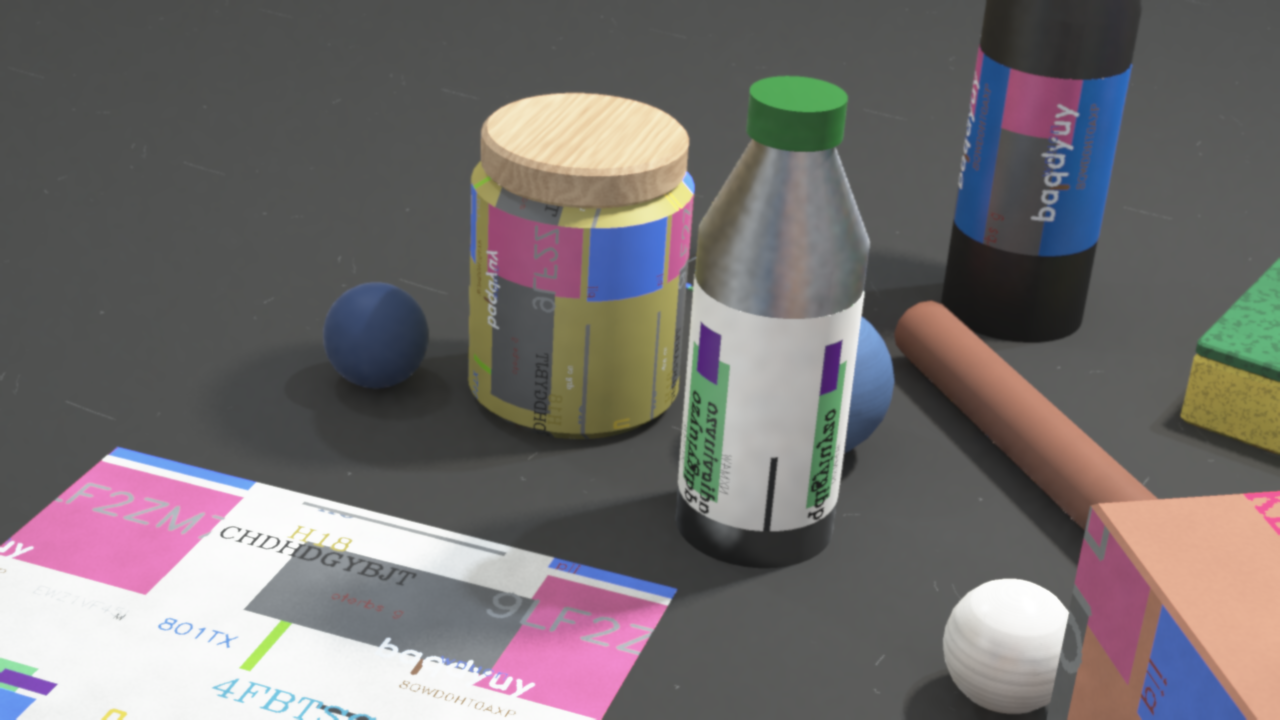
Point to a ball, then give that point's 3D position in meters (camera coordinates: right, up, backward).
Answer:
[376, 335], at (-0.097, 0.009, -0.700)

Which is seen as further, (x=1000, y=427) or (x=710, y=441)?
(x=1000, y=427)

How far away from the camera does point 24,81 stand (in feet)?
3.21

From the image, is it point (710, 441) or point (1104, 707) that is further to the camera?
point (710, 441)

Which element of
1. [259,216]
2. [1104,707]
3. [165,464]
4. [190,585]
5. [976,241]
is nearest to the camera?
[1104,707]

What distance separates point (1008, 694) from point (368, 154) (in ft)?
1.57

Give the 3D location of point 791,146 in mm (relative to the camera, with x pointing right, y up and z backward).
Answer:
(46, 64, -575)

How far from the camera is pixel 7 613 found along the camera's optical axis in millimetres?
590

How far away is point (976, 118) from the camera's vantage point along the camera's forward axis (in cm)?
76.4

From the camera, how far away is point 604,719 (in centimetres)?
56.3

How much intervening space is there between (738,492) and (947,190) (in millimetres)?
346

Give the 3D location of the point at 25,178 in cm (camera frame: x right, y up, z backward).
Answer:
(-28.1, 8.3, -87.3)

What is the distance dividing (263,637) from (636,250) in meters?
0.18

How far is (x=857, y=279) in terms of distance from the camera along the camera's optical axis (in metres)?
0.60

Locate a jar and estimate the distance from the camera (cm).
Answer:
(578, 264), 66.0 cm

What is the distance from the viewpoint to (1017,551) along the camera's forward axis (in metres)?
0.65

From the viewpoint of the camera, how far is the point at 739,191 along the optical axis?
588 millimetres

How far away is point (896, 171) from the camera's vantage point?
94.0 cm

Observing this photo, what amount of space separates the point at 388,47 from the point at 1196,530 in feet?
2.70
